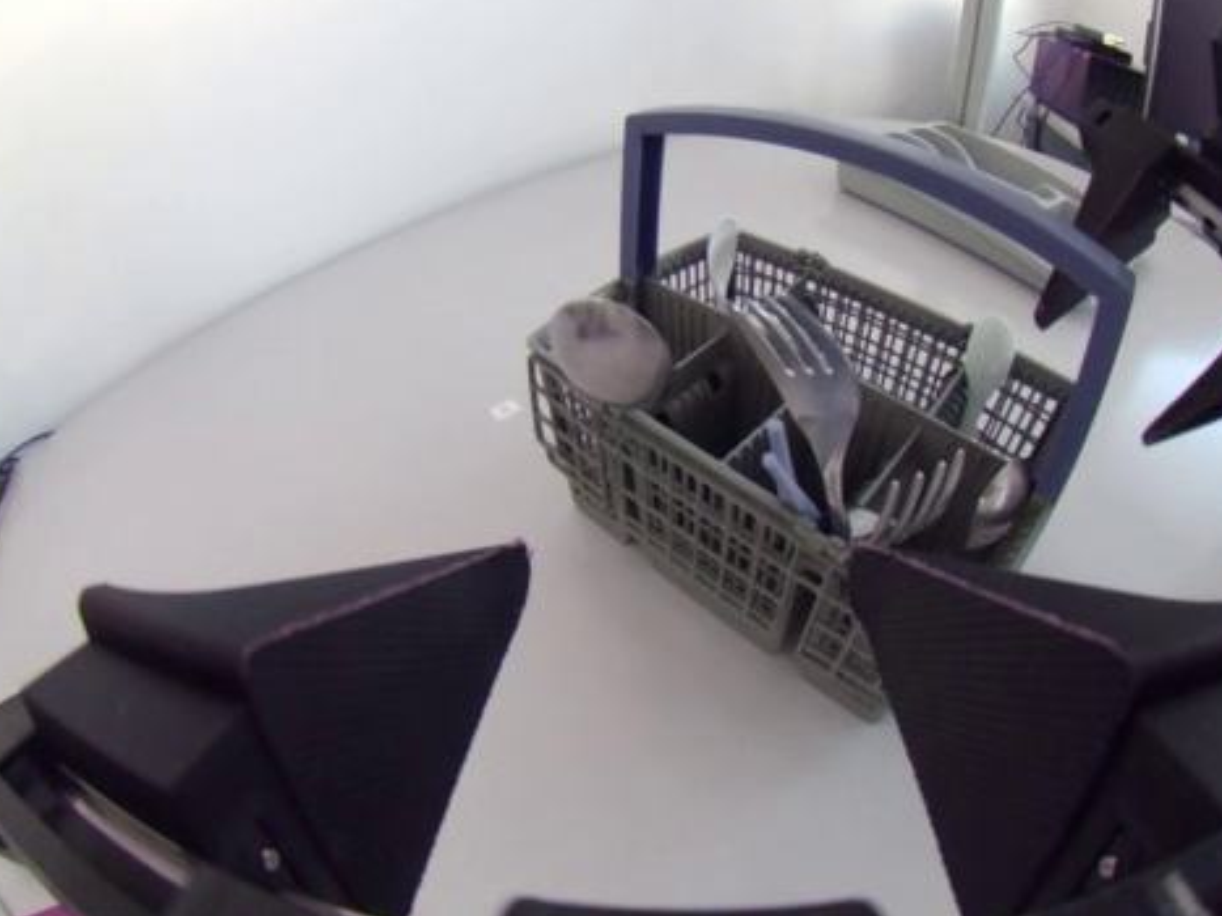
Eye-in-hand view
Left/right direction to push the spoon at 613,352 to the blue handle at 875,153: right.
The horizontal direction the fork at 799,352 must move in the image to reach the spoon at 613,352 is left.
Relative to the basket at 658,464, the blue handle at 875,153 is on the right in the image.
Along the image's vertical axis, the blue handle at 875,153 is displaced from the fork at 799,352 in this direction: up.
